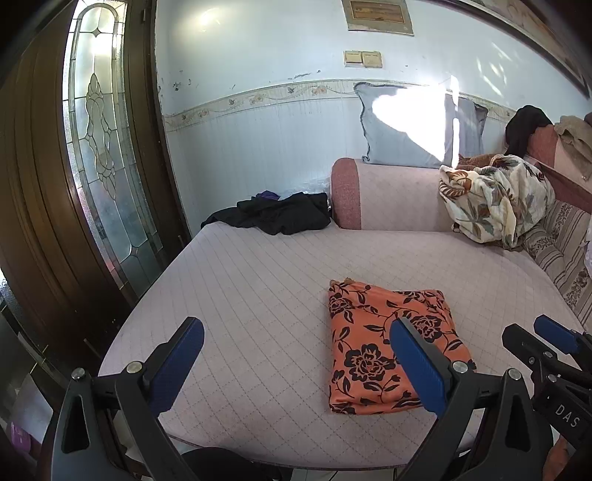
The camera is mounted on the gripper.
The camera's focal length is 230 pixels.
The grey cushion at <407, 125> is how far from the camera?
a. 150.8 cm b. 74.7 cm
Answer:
b.
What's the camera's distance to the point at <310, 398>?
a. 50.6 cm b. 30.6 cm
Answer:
b.
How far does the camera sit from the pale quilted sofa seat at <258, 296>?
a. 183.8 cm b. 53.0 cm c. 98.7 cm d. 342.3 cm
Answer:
b.
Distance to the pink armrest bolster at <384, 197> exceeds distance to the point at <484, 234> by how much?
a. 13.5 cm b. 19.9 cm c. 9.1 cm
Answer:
b.
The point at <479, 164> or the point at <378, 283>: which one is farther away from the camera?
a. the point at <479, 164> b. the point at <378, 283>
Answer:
a.
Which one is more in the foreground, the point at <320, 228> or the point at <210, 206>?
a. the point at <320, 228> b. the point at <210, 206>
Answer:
a.
